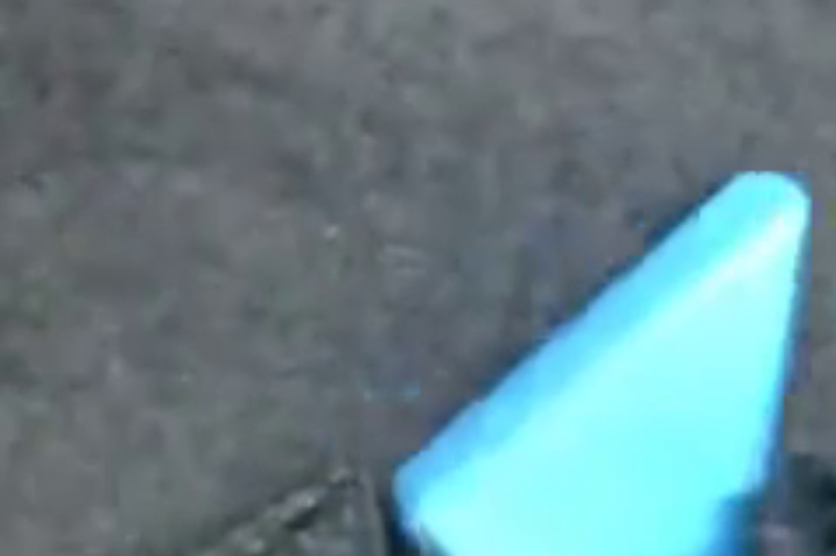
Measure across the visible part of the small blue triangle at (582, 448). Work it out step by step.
Actual size ≈ 2.4 cm
Endpoints: (453, 424), (765, 483)
Size in the image = √((765 - 453)² + (483 - 424)²) = 318 px
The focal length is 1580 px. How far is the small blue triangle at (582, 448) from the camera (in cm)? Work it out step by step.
Depth = focal length × actual size / size in the image = 1580 × 2.4 / 318 = 11.9 cm
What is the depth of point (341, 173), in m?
0.111
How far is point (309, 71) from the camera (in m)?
0.108
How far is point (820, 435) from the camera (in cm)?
12.8
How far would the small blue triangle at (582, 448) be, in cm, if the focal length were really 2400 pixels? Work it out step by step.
Depth = focal length × actual size / size in the image = 2400 × 2.4 / 318 = 18.1 cm
